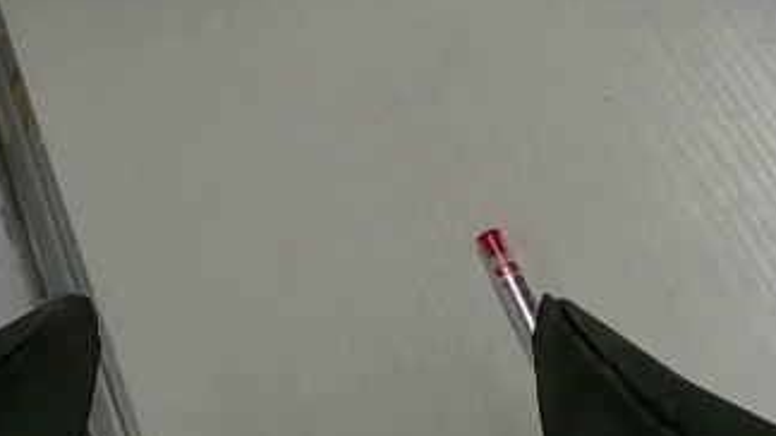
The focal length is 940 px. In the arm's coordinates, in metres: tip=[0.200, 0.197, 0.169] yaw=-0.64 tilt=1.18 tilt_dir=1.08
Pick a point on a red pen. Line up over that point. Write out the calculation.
Red pen: pixel (511, 286)
Going straight down, the gripper lands at: (503, 393)
Offset right in the image ~ 0.004 m
Offset up in the image ~ 0.033 m
Image right, in the arm's axes = (cos(yaw), sin(yaw)) = (cos(-0.64), sin(-0.64)) = (0.802, -0.597)
Image up, in the arm's axes = (-sin(yaw), cos(yaw)) = (0.597, 0.802)
Move = offset right * image right + offset up * image up = 0.004 * (0.802, -0.597) + 0.033 * (0.597, 0.802) = (0.023, 0.024) m
New position = tip + move = (0.200, 0.197) + (0.023, 0.024) = (0.223, 0.221) m
Distance to move = sqrt(0.023**2 + 0.024**2) = 0.033 m
Lined up before the move (within 0.02 m)? 0.033 >= 0.02, so no
